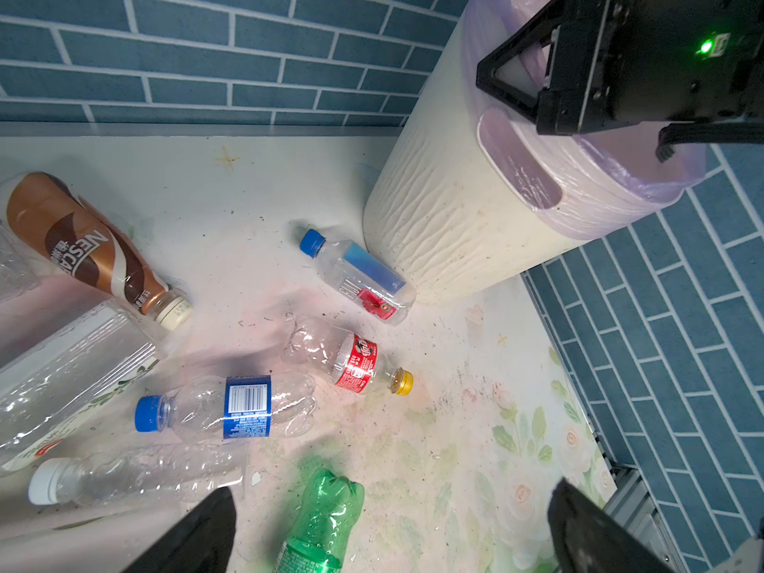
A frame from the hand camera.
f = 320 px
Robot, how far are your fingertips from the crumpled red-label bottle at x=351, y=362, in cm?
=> That's about 27.2 centimeters.
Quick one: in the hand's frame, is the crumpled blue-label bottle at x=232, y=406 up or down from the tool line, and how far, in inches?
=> Move the gripper 4.8 inches down.
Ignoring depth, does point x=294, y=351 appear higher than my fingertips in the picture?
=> Yes.
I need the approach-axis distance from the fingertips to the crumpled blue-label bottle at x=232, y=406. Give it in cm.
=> I'd say 17.5 centimeters.
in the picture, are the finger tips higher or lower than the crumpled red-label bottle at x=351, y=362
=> The finger tips are lower in the picture.
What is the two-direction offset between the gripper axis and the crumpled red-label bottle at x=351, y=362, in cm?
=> The gripper should go 4.1 centimeters to the left and 12.1 centimeters down.
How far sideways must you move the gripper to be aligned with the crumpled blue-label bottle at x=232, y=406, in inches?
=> 5.8 inches to the left, approximately.
